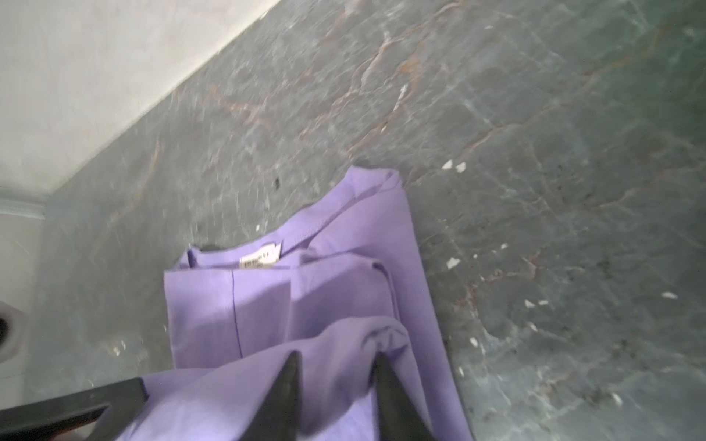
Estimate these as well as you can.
Toward the small white tag at (266, 256), the lavender fabric at (239, 337) must move in the image in this vertical direction: up.
For it to be horizontally centred in the picture, the lavender fabric at (239, 337) would have to travel to the right.
To avoid the small white tag at (266, 256), the gripper should sidestep right.
